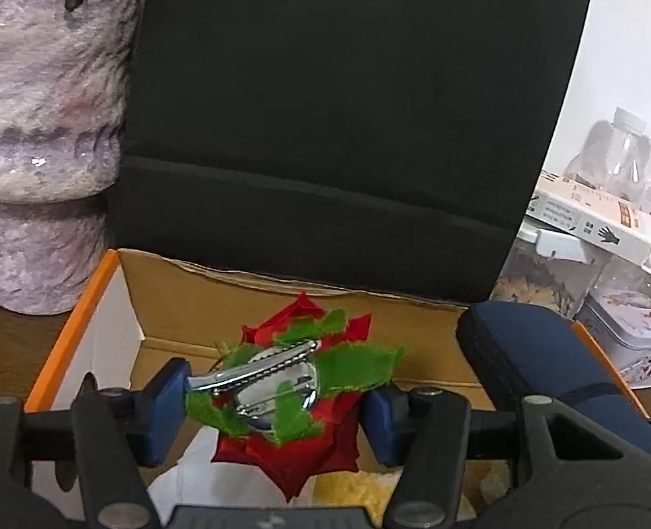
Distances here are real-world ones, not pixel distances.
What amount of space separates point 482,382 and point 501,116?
6.28 inches

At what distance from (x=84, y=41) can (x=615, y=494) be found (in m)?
0.285

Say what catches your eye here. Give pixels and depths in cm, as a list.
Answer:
- red fabric flower clip [295, 396]: 12.8 cm
- open cardboard box [167, 308]: 30.3 cm
- purple vase [40, 120]: 23.2 cm

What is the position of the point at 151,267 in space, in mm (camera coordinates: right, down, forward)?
(-103, 2, 287)

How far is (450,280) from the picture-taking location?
0.329 metres

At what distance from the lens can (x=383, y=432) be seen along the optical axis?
10.7 centimetres

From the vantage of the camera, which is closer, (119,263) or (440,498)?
(440,498)

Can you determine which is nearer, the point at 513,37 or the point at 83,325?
the point at 83,325

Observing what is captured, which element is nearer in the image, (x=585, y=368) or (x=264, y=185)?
(x=585, y=368)

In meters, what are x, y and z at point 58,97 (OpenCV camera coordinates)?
(-0.144, -0.091, 0.233)

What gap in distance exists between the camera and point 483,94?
27.0 cm

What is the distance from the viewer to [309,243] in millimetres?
305

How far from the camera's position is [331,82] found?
10.33 inches

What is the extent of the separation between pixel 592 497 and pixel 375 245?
0.834ft

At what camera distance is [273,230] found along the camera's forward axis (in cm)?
29.8

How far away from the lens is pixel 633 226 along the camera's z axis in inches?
12.46

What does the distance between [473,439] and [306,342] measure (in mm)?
55

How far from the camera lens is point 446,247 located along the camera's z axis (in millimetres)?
316
